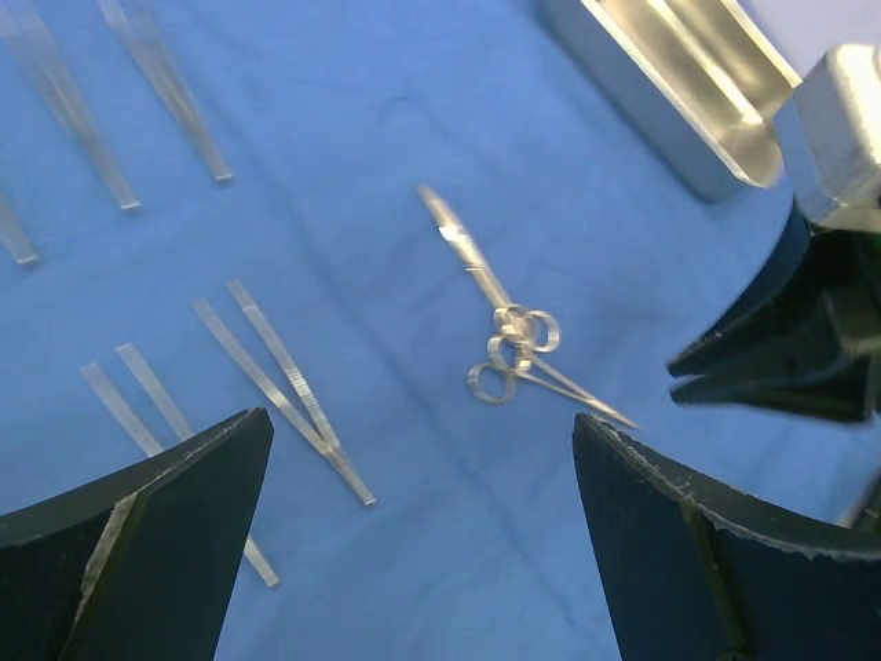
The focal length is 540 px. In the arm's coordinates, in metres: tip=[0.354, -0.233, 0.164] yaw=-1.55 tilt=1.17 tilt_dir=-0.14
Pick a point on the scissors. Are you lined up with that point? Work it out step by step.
Scissors: pixel (527, 331)
Spot straight below the gripper: (329, 460)
Offset right in the image ≈ 0.122 m
Offset up in the image ≈ 0.085 m
Image right, in the arm's axes = (cos(yaw), sin(yaw)) = (cos(-1.55), sin(-1.55)) = (0.021, -1.000)
Image up, in the arm's axes = (-sin(yaw), cos(yaw)) = (1.000, 0.021)
Move = offset right × image right + offset up × image up = 0.122 × (0.021, -1.000) + 0.085 × (1.000, 0.021) = (0.088, -0.120) m
New position = tip + move = (0.354, -0.233) + (0.088, -0.120) = (0.442, -0.353) m
Length of the move = √(0.088² + (-0.120)²) = 0.149 m
Lined up (within 0.02 m)? 0.149 ≥ 0.02, so no
